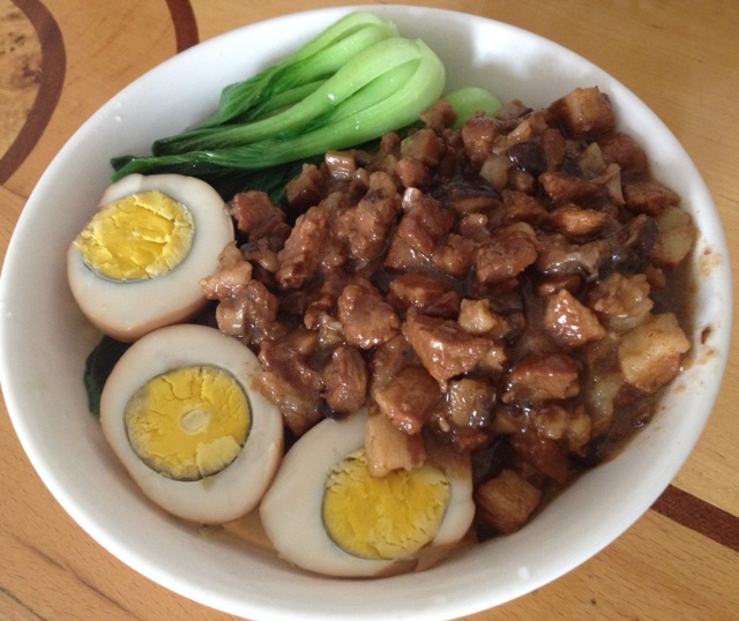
Q1. Check whether the width of the diced meat topping at column 471, row 296 is under 5.9 centimeters. Write 1 for yes and 0 for no.
A1. 0

Q2. Tell me if the yellow egg yolk at column 188, row 421 would slide into a 6 centimeters opening without touching the sides. Write 1 for yes and 0 for no.
A2. 1

Q3. Please work out how wide the white egg white at column 306, row 503 is. (in cm)
A3. 3.9 centimeters

Q4. What's the halved braised egg at column 364, row 504's width? (in cm)
A4. 4.0 centimeters

Q5. To grasp the braised pork belly cube at column 290, row 386, what opening width is needed? (in cm)
A5. 1.5 centimeters

Q6. Camera distance of the bok choy at column 308, row 105? (in cm)
A6. 29.8 centimeters

Q7. Using depth, how far is the halved braised egg at column 364, row 504 from the bok choy at column 308, row 105? (in cm)
A7. 12.2 centimeters

Q8. What is the longest measurement of the braised pork belly cube at column 290, row 386? (in cm)
A8. 2.4 centimeters

